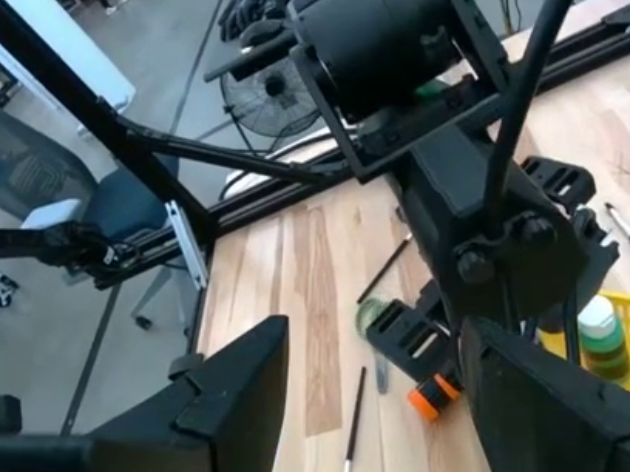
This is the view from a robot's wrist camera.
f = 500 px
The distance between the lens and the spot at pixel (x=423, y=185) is 21 centimeters.
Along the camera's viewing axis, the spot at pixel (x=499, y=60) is 22 centimeters out.
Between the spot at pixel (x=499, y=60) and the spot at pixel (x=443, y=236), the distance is 9 centimeters.
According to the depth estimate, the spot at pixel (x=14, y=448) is 4 centimeters from the camera.
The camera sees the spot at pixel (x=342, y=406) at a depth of 54 centimeters.
